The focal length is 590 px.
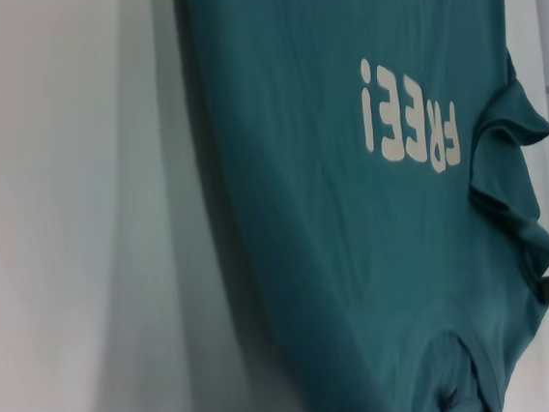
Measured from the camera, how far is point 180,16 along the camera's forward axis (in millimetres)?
191

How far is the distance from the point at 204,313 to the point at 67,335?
51 millimetres

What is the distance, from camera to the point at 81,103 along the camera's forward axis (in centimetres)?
15.4

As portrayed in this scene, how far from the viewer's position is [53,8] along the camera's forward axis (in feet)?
0.493

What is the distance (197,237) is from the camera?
18.6 centimetres

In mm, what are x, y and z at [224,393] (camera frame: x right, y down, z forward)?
(-16, 60, 190)

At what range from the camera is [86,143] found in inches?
6.06

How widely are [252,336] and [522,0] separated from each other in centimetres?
72.6

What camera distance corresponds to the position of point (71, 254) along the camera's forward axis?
0.147 meters

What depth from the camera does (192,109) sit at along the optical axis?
191mm

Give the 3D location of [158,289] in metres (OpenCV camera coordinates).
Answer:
(-0.034, 0.024, 0.170)

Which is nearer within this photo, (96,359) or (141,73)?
(96,359)

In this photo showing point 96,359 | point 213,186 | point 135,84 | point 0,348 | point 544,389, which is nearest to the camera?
point 0,348

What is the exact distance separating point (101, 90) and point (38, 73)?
19 mm

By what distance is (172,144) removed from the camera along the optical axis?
18.1 centimetres

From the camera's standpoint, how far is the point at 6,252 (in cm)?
13.2

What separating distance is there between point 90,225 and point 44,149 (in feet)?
0.074

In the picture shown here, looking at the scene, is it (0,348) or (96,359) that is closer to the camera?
(0,348)

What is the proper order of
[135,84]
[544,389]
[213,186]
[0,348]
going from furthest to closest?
[544,389], [213,186], [135,84], [0,348]

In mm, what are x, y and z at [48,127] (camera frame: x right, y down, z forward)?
(-56, -19, 145)

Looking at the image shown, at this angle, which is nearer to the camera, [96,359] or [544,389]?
[96,359]

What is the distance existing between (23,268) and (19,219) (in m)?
0.011

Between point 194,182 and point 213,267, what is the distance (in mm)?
28
